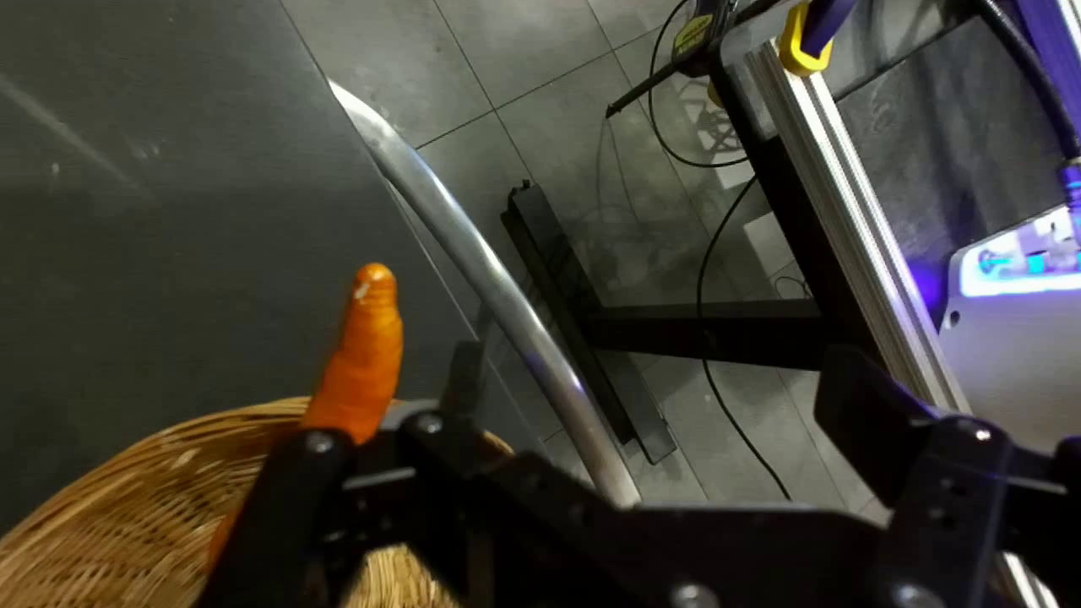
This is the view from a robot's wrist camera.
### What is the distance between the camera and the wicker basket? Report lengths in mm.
Roughly 226 mm.

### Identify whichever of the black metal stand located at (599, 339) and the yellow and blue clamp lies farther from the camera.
The black metal stand.

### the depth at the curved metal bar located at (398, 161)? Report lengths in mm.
Roughly 362 mm.

